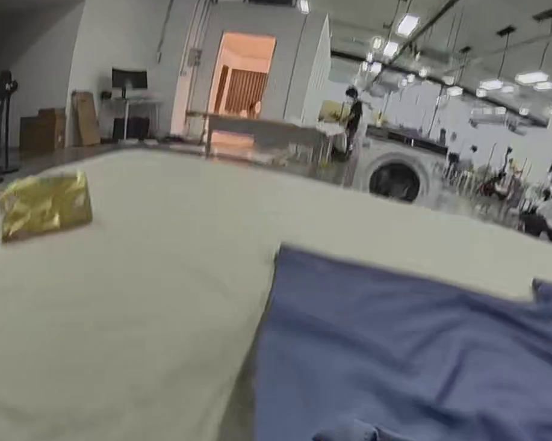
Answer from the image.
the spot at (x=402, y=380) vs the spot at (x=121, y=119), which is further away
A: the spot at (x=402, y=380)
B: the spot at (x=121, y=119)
B
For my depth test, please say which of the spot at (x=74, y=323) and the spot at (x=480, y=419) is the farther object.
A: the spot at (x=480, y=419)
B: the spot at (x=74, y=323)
B
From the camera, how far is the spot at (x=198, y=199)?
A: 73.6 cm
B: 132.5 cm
A
